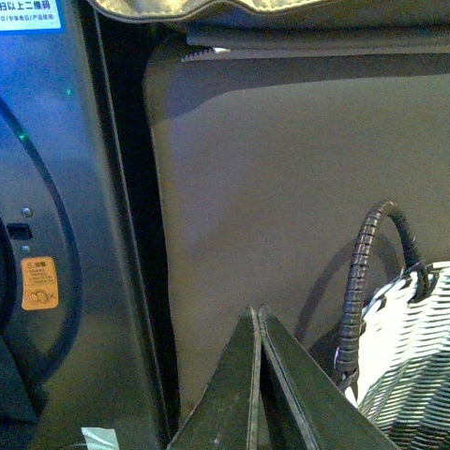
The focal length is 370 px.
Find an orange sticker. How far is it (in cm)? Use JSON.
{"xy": [39, 274], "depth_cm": 35.0}
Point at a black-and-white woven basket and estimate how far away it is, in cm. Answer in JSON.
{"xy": [425, 363], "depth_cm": 40.5}
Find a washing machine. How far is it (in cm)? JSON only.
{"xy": [16, 140], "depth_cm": 27.9}
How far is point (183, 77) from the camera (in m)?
0.272
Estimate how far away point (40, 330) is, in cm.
38.8
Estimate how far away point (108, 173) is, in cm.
29.7
